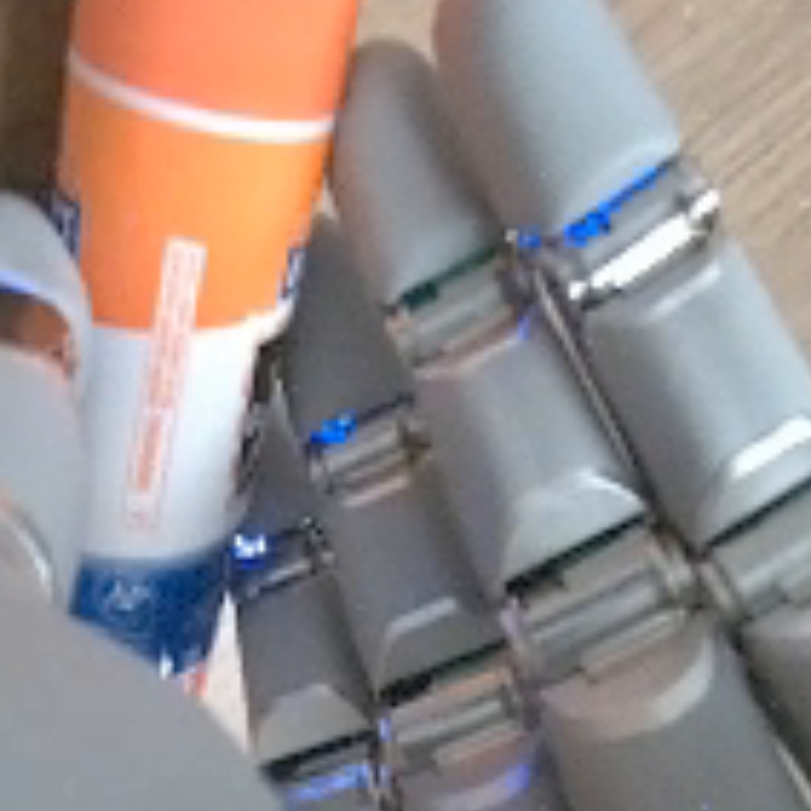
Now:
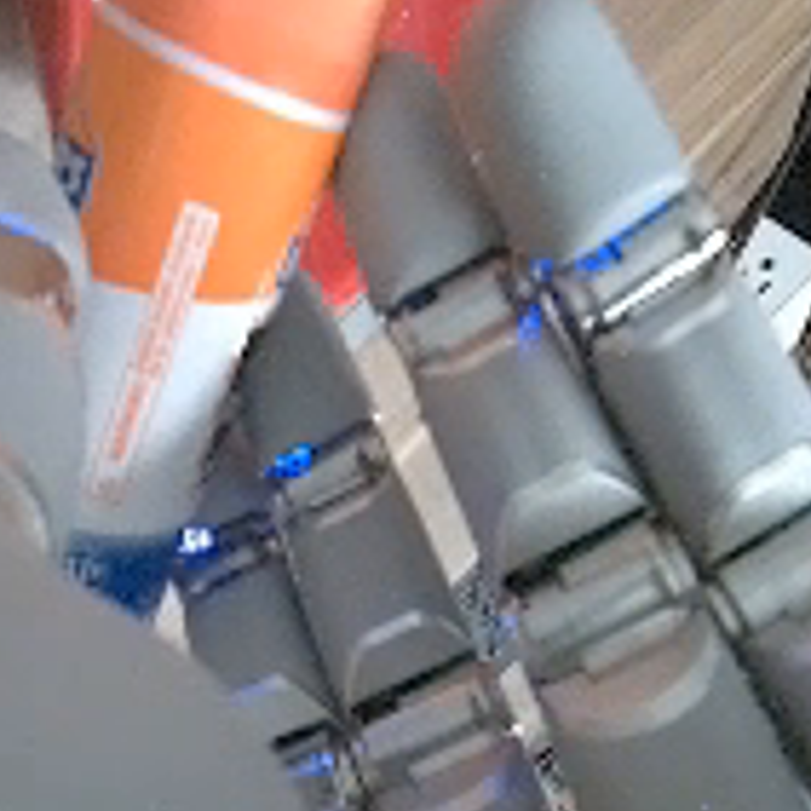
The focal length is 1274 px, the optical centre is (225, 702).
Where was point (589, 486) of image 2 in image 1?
moved
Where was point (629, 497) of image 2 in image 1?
moved
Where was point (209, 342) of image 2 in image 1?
moved
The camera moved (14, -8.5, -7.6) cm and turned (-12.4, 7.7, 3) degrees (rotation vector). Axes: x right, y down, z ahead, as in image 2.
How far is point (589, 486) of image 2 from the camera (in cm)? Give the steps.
Match in image 1: it moved, so can't triangulate
Depth: about 11.0 cm
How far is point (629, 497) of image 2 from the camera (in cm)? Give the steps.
Match in image 1: it moved, so can't triangulate
Depth: about 11.0 cm
